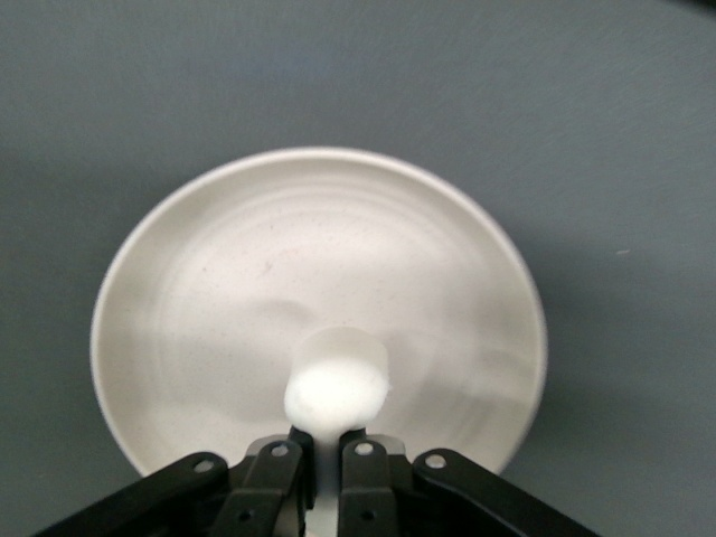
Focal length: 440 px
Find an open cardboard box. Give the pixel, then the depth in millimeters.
I can't tell, because I don't see any open cardboard box.
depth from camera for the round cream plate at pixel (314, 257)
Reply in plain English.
The depth of the round cream plate at pixel (314, 257) is 197 millimeters.
